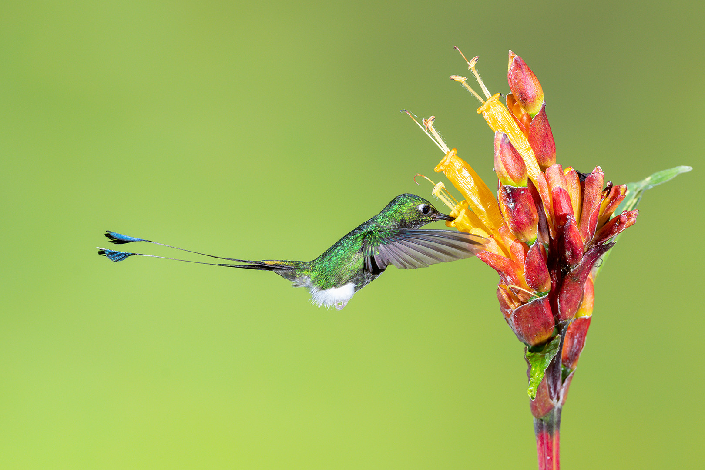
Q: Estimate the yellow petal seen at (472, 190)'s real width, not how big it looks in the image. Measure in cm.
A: 0.8 centimeters
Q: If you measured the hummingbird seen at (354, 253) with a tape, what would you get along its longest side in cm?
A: 14.4 centimeters
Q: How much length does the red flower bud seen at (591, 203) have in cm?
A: 2.4 centimeters
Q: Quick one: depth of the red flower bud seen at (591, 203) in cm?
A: 24.9 centimeters
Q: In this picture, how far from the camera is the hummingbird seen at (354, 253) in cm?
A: 31.5 centimeters
